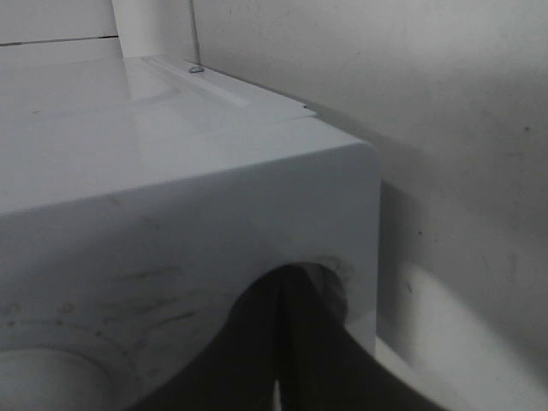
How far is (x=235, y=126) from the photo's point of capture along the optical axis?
12.8 cm

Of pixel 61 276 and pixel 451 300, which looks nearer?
pixel 61 276

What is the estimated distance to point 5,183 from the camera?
90 mm

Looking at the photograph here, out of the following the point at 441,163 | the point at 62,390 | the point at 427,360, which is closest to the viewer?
the point at 62,390

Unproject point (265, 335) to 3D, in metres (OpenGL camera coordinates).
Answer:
(-0.002, -0.028, -0.083)

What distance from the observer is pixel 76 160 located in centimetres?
10.2

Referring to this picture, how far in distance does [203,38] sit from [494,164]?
25.0 centimetres

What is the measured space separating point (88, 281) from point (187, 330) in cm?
2.6

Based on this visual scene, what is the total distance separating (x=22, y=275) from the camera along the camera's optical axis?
0.083 metres

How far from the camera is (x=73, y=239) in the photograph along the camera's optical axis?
8.5 centimetres

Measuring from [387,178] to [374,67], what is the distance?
0.035 meters

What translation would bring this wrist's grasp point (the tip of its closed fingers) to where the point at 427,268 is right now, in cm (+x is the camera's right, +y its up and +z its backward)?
(4.6, 0.8, -0.8)

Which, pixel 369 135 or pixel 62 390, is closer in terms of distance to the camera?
pixel 62 390

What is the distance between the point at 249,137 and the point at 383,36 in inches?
2.00

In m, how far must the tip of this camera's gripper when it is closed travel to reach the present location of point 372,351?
0.036

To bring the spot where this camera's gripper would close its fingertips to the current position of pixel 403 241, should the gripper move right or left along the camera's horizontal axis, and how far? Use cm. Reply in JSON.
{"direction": "right", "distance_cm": 4.1}

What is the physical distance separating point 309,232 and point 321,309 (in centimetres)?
2.1

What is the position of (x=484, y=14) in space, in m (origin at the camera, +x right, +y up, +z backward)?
(0.046, 0.038, -0.094)

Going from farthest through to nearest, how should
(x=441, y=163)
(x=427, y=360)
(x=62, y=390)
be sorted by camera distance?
1. (x=427, y=360)
2. (x=441, y=163)
3. (x=62, y=390)

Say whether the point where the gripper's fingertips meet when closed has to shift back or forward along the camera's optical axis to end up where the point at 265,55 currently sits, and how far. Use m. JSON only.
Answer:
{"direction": "forward", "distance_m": 0.090}

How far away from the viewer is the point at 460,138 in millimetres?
107

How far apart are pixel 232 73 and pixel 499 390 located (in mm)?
214

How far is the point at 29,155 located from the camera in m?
0.106

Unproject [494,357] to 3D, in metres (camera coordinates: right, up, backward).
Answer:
(0.056, -0.043, -0.111)

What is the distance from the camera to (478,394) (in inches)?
4.69

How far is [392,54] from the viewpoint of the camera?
0.124m

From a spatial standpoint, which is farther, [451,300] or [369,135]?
[369,135]
